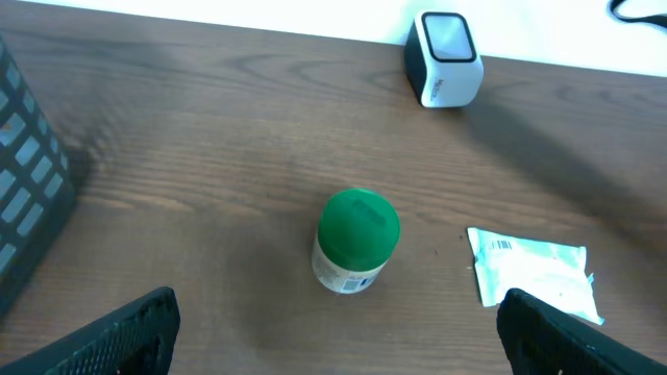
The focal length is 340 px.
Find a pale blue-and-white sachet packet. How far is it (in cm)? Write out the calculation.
Position in the image: (534, 266)
Edges: (475, 266), (591, 284)
Size in pixels = sqrt((591 - 475)**2 + (284 - 266)**2) = 117 px
Actual size ~ 12.1 cm
Distance = focal length * actual size / size in pixels = 340 * 12.1 / 117 = 35.2 cm
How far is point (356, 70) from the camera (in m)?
0.53
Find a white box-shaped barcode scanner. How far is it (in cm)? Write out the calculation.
Position in the image: (443, 61)
Edges: (404, 59), (479, 59)
Size in pixels = 479 - 404 = 75 px
Actual size ~ 10.9 cm
Distance = focal length * actual size / size in pixels = 340 * 10.9 / 75 = 49.4 cm
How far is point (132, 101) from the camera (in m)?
0.42
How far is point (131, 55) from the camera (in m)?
0.47
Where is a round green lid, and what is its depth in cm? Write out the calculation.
Position in the image: (360, 223)
Edges: (340, 266), (376, 193)
Size in pixels = sqrt((376 - 340)**2 + (266 - 193)**2) = 81 px
Actual size ~ 6.8 cm
Distance = focal length * actual size / size in pixels = 340 * 6.8 / 81 = 28.5 cm
